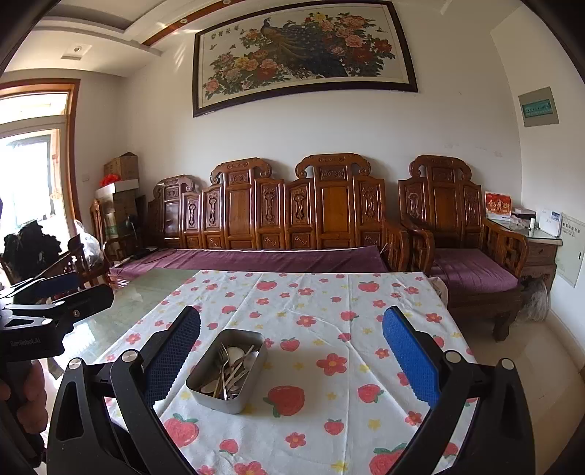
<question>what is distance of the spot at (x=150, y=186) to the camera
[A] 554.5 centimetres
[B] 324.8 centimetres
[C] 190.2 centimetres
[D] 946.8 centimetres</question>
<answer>C</answer>
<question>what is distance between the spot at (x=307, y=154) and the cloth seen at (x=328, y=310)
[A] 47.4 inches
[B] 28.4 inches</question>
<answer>A</answer>
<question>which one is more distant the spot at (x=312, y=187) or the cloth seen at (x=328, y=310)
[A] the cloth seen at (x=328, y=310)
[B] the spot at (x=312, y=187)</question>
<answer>B</answer>
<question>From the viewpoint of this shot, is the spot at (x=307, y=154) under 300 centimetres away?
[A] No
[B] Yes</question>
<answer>B</answer>
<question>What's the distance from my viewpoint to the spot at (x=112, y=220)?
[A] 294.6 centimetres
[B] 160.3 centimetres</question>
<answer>B</answer>
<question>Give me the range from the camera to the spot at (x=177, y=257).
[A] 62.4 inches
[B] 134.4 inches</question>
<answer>A</answer>
